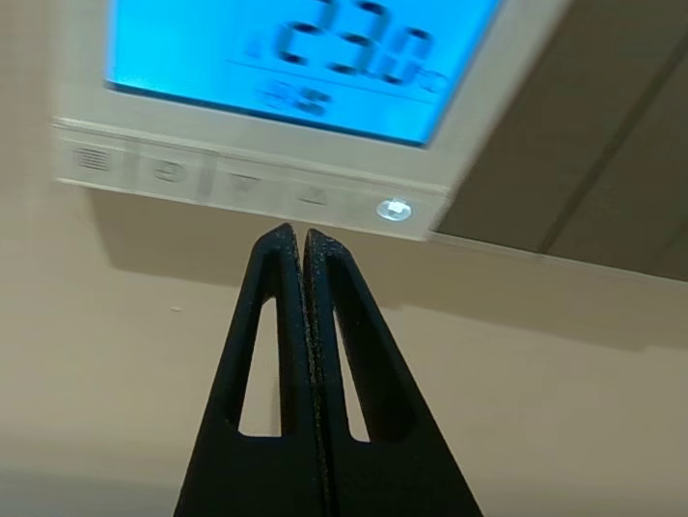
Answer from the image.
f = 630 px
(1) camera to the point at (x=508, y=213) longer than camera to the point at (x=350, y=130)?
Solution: Yes.
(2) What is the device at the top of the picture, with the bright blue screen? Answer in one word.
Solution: Thermostat
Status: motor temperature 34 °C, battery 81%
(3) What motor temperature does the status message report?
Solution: 34 °C
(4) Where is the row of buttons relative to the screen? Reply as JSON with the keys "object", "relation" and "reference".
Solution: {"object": "row of buttons", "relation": "under", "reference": "screen"}
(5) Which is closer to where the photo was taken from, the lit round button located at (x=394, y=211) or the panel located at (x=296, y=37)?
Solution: The panel.
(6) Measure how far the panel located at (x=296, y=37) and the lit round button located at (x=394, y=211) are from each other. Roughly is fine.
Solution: Roughly 47 mm.
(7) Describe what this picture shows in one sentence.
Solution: A black two-fingered gripper points up towards a pale wall-mounted control unit with a glowing blue display and a row of buttons.
